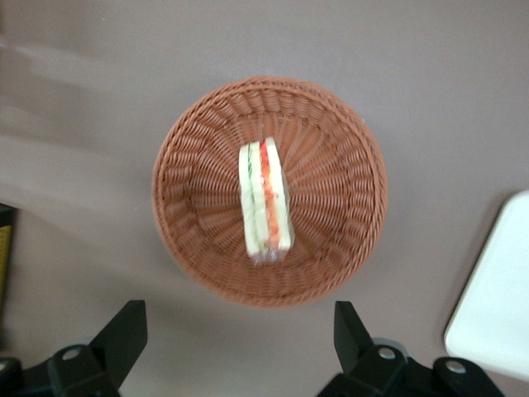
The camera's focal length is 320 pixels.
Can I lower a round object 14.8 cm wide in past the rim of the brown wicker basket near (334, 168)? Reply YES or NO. YES
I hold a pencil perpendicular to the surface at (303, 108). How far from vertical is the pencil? 58 deg
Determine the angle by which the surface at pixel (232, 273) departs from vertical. 36 deg
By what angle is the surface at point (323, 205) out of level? 2 deg
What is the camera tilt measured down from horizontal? 79 deg
